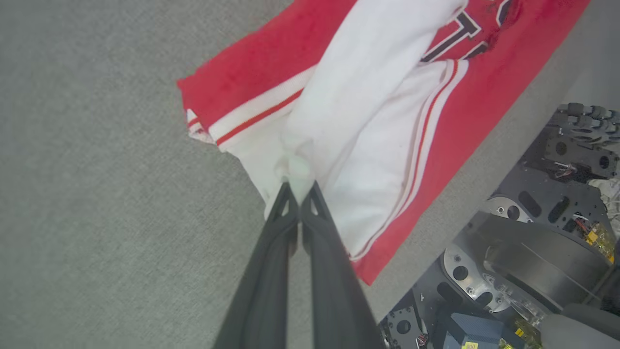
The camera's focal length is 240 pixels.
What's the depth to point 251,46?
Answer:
16.7cm.
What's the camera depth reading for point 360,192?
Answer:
16.6cm.
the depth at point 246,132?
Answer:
16.5cm.
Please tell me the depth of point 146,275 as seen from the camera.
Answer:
17.1cm.
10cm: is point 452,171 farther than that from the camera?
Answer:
Yes.
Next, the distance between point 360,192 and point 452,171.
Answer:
8.1cm.
